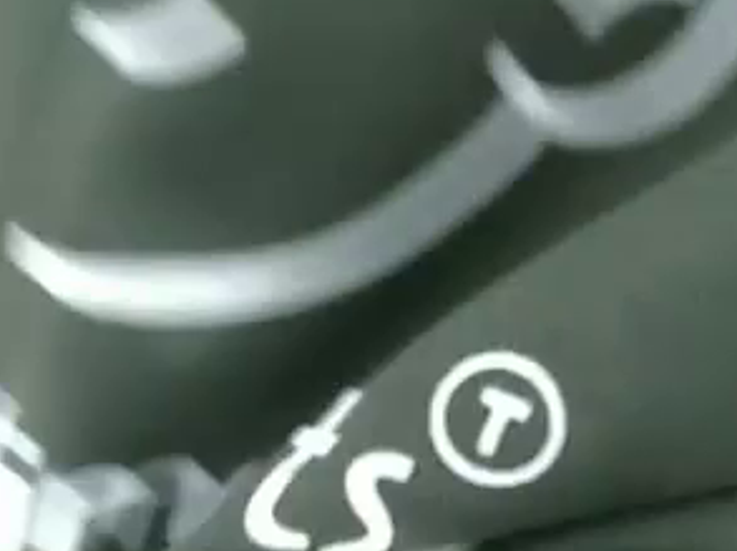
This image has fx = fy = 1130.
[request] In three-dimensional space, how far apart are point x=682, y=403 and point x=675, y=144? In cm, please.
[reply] 3.0 cm
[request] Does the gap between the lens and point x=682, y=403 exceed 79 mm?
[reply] yes
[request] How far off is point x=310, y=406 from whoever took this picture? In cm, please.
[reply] 14.1 cm
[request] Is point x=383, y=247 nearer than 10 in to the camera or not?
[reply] yes
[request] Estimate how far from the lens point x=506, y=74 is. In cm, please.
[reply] 13.1 cm
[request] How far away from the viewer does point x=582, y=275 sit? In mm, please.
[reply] 132 mm
